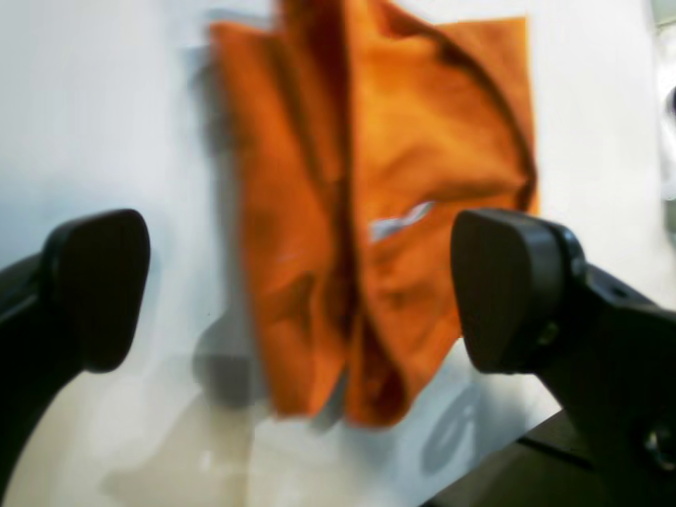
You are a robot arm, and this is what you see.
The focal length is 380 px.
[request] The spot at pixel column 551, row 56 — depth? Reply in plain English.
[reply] The distance between the lens and the spot at pixel column 551, row 56 is 293 millimetres.
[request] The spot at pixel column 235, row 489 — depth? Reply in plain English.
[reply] The distance between the lens and the spot at pixel column 235, row 489 is 137 millimetres.
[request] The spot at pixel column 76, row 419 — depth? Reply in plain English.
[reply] The distance between the lens and the spot at pixel column 76, row 419 is 107 millimetres.
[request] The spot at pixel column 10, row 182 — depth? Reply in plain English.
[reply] The distance between the lens and the spot at pixel column 10, row 182 is 102 millimetres.
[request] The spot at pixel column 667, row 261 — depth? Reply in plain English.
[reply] The distance between the lens and the spot at pixel column 667, row 261 is 409 millimetres.
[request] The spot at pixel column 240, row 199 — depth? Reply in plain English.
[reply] The distance between the lens and the spot at pixel column 240, row 199 is 145 millimetres.
